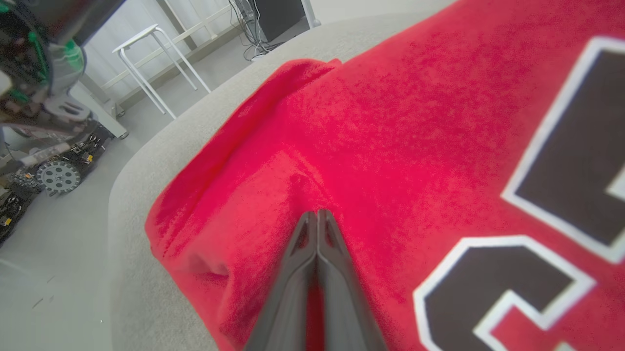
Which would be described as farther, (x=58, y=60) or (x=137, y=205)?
(x=137, y=205)

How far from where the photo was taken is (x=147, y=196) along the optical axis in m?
0.258

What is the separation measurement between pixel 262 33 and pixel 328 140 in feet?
6.639

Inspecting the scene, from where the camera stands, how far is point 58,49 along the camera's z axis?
86 millimetres

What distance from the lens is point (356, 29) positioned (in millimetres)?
352

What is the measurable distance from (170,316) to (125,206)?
0.179m

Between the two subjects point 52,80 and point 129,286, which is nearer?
point 52,80

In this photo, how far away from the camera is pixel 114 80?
1884mm

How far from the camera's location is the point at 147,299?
0.161 m

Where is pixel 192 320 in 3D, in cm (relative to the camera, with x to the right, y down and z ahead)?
(-7.0, 7.5, 14.0)

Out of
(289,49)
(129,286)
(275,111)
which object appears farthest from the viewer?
(289,49)

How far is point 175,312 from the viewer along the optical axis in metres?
0.148

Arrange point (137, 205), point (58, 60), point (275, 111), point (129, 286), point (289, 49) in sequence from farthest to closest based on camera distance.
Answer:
point (289, 49)
point (137, 205)
point (129, 286)
point (275, 111)
point (58, 60)

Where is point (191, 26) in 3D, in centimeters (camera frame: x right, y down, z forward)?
(-102.6, -144.0, 203.1)

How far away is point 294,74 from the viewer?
13.4 centimetres

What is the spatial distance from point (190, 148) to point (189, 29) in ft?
7.793

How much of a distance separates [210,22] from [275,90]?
8.422 ft

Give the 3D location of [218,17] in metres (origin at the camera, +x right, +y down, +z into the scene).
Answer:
(-0.801, -1.545, 2.068)

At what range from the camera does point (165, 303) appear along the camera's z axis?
0.154 m

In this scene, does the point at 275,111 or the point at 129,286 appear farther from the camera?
the point at 129,286

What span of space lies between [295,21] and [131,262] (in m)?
2.027

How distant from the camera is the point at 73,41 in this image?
0.089 metres

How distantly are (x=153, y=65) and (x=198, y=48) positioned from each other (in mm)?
413
